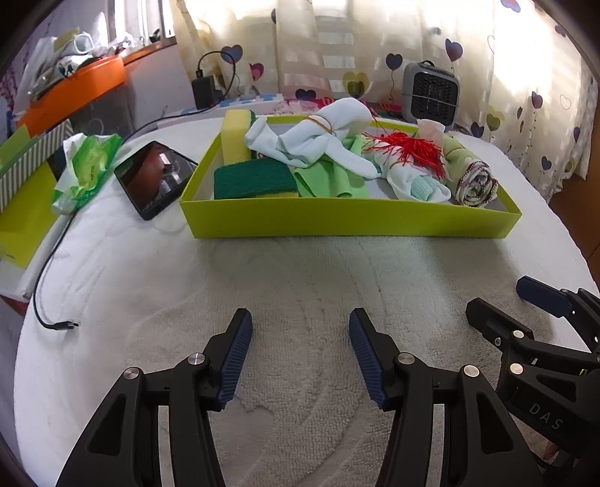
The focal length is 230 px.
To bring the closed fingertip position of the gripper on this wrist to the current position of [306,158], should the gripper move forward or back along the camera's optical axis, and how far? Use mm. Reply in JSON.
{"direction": "forward", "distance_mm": 24}

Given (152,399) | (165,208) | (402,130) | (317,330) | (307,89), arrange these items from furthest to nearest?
1. (307,89)
2. (402,130)
3. (165,208)
4. (317,330)
5. (152,399)

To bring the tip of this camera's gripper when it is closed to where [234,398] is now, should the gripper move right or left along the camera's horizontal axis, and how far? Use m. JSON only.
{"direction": "left", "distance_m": 0.031}

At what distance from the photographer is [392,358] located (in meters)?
0.07

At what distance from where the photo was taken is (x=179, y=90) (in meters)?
0.38

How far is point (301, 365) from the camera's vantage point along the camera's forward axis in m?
0.11

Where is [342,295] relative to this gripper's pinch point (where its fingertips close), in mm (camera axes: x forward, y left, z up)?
(1, -26, 11)

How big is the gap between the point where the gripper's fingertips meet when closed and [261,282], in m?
0.03

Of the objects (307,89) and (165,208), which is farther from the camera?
(307,89)

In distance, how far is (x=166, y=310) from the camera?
124 mm

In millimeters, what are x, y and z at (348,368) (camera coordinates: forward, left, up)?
(106, -25, -58)

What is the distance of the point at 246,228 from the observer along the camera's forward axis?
0.484ft

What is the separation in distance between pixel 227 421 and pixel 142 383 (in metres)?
0.05

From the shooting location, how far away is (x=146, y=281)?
13.6cm

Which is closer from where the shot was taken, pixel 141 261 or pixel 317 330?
pixel 317 330

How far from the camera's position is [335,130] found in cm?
16.4

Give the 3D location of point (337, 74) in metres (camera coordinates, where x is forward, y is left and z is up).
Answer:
(0.387, -0.083, 0.395)

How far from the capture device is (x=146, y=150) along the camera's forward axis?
0.24 metres

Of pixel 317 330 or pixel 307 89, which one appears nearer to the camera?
pixel 317 330

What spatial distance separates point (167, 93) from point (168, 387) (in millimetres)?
599

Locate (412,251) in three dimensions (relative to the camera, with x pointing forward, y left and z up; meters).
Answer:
(0.152, -0.081, 0.003)

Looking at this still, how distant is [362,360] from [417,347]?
1.70 inches

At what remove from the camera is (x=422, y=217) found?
0.14 metres

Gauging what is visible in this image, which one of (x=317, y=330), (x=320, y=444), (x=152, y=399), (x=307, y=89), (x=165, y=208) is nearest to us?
(x=152, y=399)

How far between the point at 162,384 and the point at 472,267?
0.664 ft

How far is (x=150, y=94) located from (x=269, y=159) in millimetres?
512

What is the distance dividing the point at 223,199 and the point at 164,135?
0.28 m
